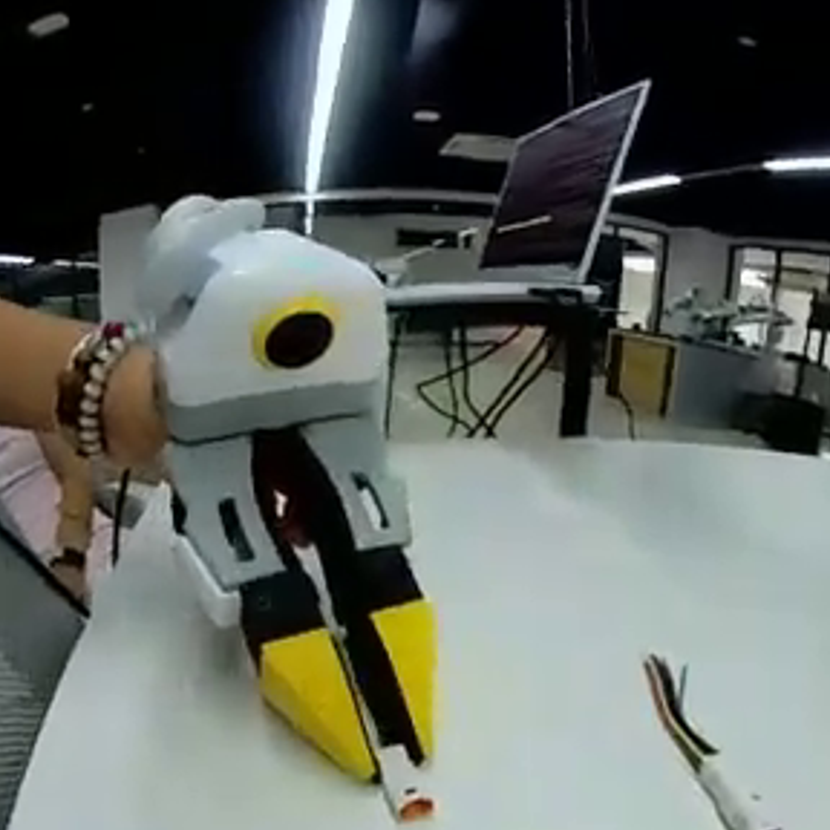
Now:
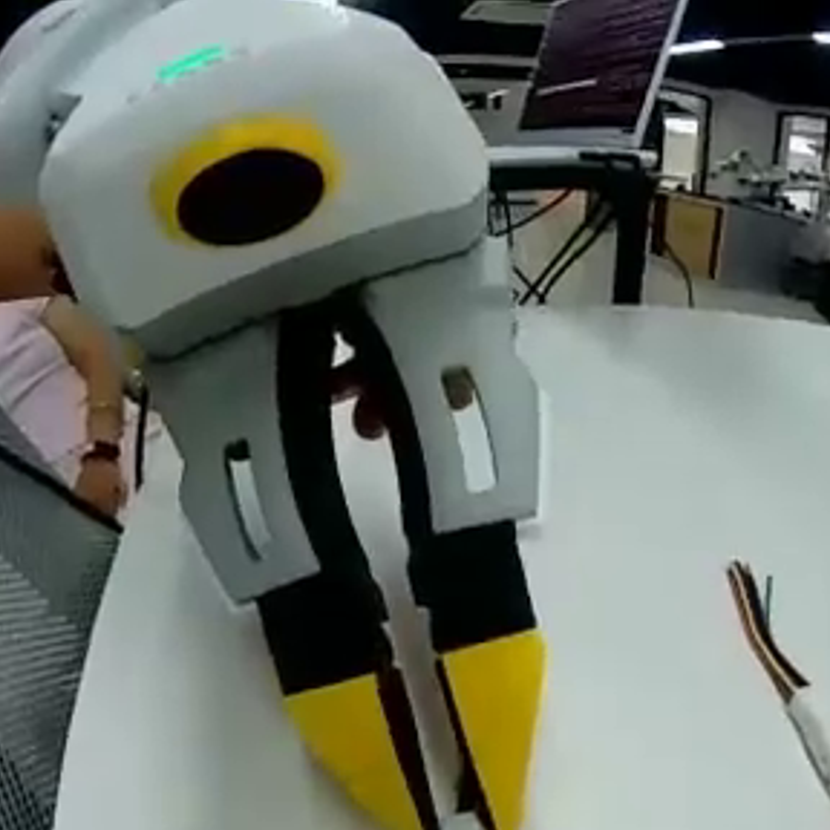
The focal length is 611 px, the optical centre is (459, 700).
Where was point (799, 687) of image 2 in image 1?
[708, 755]
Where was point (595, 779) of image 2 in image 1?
out of view
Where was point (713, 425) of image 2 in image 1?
[640, 540]
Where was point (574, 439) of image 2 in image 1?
[508, 554]
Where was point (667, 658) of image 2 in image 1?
[581, 736]
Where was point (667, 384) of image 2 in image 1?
[600, 506]
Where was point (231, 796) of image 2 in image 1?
out of view
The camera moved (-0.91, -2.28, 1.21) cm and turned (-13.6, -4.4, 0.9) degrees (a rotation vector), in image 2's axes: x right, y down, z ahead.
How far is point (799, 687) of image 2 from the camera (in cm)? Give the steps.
In image 1: (708, 755)
Lens distortion: too large to triangulate
Depth by eye ≈ 16.9 cm
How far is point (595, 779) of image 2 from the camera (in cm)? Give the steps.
In image 1: out of view, so can't triangulate
Depth by eye ≈ 15.7 cm
